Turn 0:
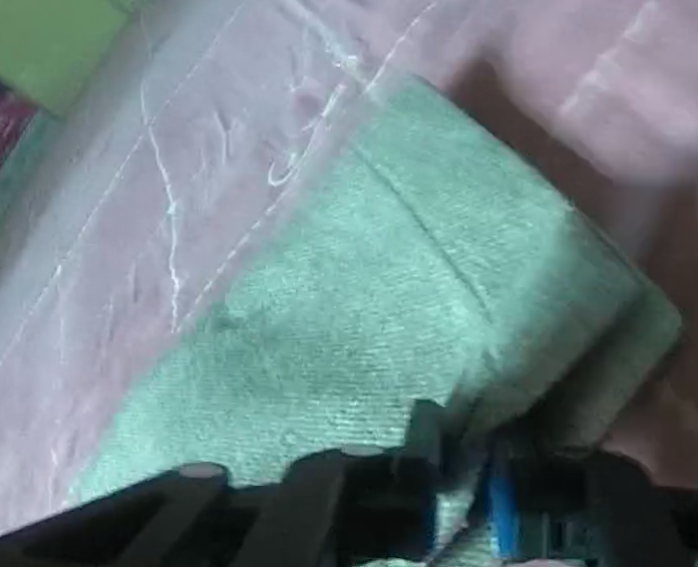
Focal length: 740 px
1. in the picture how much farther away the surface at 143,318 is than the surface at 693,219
About 28.3 centimetres
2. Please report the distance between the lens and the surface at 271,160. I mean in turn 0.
About 40.5 centimetres
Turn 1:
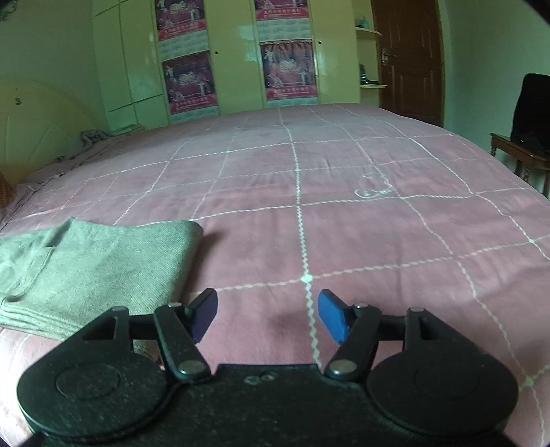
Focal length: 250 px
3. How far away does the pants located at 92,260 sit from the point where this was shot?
About 27.3 centimetres
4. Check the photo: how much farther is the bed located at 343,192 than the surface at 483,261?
About 16.1 centimetres
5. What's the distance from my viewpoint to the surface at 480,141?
About 181.6 centimetres
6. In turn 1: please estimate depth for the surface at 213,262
About 25.7 centimetres
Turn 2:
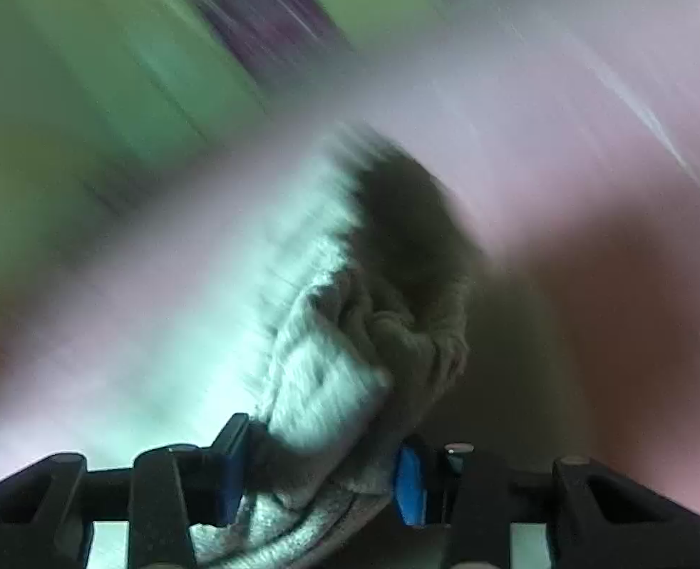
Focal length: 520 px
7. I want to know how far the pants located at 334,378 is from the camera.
About 11.8 centimetres
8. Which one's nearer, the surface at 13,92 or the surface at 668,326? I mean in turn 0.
The surface at 668,326
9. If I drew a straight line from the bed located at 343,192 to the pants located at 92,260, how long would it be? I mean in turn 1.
About 36.3 centimetres
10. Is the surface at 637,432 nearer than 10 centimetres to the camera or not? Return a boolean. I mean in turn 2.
False
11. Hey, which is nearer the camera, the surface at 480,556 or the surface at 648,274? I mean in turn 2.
The surface at 480,556
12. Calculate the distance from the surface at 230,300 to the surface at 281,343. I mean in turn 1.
About 6.2 centimetres
